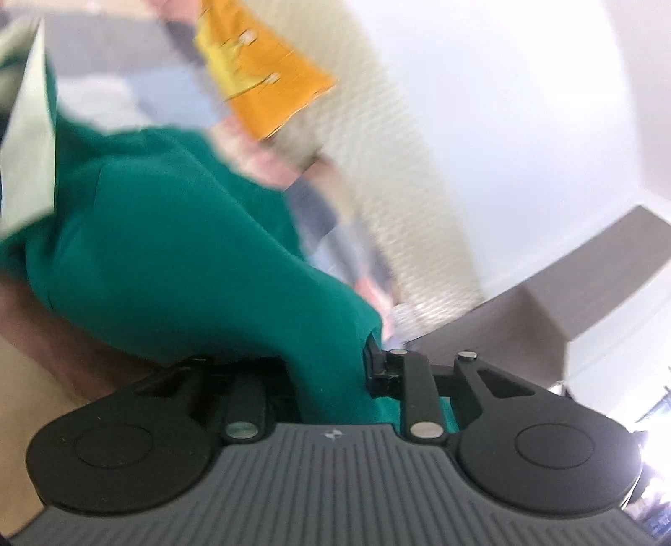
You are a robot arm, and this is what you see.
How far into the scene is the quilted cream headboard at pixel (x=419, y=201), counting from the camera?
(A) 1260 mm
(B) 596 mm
(A) 1260 mm
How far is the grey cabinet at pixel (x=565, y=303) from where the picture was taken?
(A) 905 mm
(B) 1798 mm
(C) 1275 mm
(C) 1275 mm
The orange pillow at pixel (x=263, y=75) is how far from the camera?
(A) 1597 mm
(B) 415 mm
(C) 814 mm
(C) 814 mm
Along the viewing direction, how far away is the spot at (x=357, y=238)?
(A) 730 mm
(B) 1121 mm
(B) 1121 mm
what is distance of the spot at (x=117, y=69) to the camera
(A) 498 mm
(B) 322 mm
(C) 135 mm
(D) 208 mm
(B) 322 mm
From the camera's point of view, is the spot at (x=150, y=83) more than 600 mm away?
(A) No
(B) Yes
(A) No
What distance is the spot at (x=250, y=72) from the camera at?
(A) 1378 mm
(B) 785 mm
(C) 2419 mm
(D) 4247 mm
(B) 785 mm
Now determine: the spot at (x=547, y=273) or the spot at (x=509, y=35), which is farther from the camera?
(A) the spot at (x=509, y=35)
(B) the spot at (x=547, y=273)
(B) the spot at (x=547, y=273)
